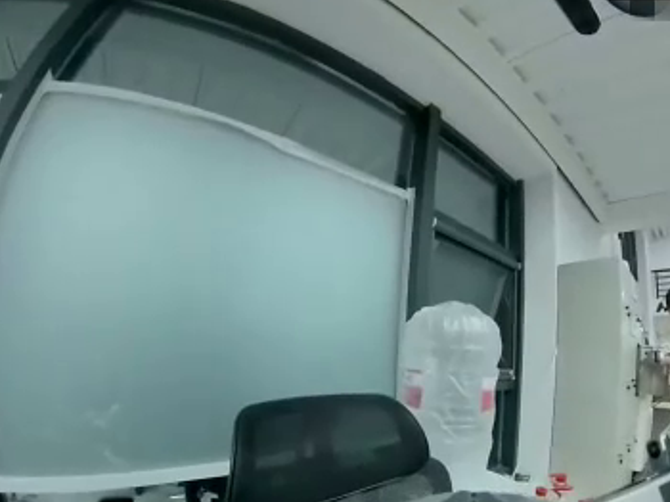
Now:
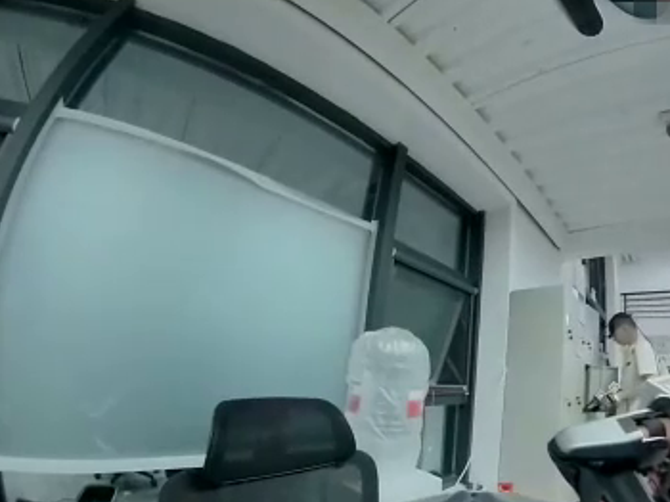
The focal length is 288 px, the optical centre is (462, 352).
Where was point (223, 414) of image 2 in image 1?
[249, 419]
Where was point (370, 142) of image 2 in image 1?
[400, 105]
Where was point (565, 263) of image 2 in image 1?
[605, 236]
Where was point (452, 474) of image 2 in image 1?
[499, 465]
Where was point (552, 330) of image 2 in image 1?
[607, 306]
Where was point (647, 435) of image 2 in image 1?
moved
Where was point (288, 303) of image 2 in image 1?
[320, 282]
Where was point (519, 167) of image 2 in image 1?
[559, 131]
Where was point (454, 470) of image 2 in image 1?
[500, 461]
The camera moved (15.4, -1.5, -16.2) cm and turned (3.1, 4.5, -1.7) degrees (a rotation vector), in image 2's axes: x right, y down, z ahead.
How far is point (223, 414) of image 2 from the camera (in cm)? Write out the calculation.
Same point in image 1: (249, 419)
Lens distortion: too large to triangulate
Depth by eye ~ 46.2 cm
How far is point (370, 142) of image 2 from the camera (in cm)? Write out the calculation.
Same point in image 1: (400, 105)
Lens distortion: too large to triangulate
Depth by eye ~ 147.3 cm
